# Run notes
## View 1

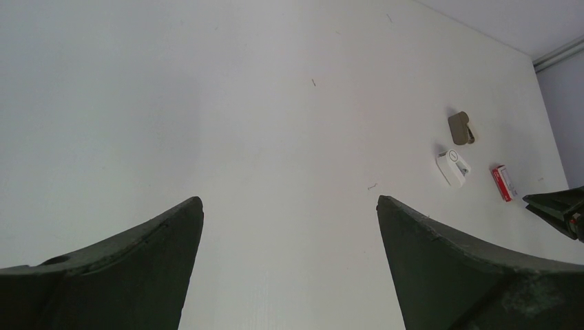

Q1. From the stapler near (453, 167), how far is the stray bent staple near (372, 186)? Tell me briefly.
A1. They're about 17.1 centimetres apart.

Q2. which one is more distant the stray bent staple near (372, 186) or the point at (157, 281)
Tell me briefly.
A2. The stray bent staple near (372, 186) is further.

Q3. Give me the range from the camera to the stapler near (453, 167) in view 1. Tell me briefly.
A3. It's roughly 52.0 centimetres from the lens.

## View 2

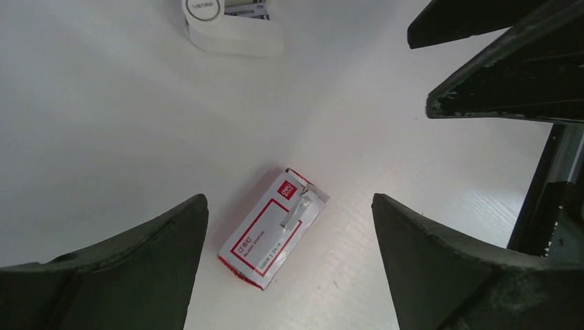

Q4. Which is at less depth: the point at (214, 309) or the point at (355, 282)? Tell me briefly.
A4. It's the point at (214, 309).

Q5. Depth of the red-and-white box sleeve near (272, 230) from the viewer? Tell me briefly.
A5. Around 18.9 centimetres.

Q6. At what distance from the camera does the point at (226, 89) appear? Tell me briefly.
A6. It's 20.9 centimetres away.

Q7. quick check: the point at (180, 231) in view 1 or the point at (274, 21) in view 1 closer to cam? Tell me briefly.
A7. It looks like the point at (180, 231) in view 1 is nearer.

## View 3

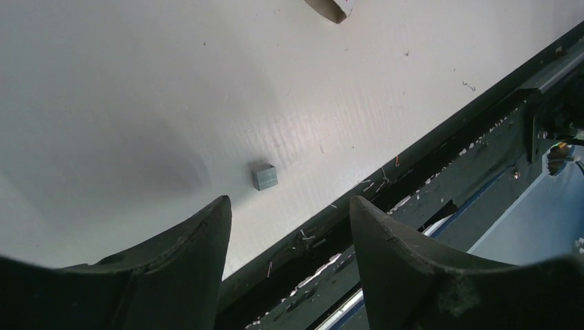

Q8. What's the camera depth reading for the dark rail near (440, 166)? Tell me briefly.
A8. It's about 26.7 centimetres away.

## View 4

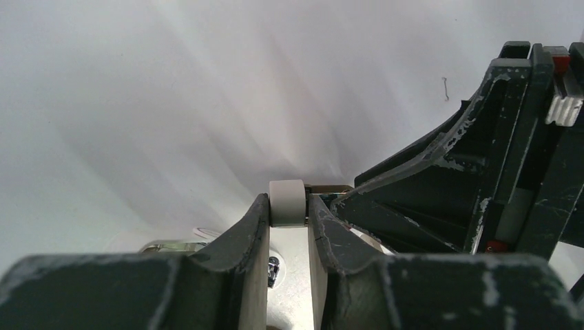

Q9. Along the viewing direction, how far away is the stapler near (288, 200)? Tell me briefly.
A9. Roughly 13.0 centimetres from the viewpoint.

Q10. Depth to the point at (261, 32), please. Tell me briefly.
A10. 21.1 centimetres from the camera.

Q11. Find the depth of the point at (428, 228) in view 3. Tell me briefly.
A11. The depth is 27.7 centimetres.

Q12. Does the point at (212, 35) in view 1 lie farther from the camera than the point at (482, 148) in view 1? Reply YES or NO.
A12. NO

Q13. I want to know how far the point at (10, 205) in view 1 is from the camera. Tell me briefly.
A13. Somewhere near 27.6 centimetres.

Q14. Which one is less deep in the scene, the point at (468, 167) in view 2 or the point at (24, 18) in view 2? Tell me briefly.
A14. The nearer one is the point at (24, 18) in view 2.

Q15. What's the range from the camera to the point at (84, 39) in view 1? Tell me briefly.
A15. About 34.5 centimetres from the camera.

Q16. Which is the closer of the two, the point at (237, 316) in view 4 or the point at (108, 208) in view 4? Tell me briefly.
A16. Pretty sure it's the point at (237, 316) in view 4.

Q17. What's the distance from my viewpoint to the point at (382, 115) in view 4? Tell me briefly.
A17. Close to 23.2 centimetres.

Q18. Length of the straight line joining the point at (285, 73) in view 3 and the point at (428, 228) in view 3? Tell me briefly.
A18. Around 20.4 centimetres.

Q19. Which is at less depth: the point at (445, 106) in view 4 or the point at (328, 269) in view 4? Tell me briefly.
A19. Going with the point at (328, 269) in view 4.

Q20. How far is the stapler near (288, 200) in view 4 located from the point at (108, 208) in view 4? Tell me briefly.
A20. Looks like 12.1 centimetres.

